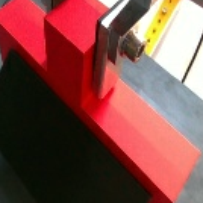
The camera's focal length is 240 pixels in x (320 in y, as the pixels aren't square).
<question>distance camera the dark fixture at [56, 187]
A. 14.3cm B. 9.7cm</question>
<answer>A. 14.3cm</answer>
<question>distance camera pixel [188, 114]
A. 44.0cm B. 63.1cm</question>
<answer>A. 44.0cm</answer>
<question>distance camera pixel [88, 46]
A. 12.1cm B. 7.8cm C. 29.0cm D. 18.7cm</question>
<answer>A. 12.1cm</answer>
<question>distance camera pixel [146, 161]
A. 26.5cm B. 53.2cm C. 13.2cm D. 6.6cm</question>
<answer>C. 13.2cm</answer>
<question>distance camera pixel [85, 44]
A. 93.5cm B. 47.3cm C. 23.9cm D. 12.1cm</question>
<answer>D. 12.1cm</answer>
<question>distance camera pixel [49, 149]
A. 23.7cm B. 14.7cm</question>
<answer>B. 14.7cm</answer>
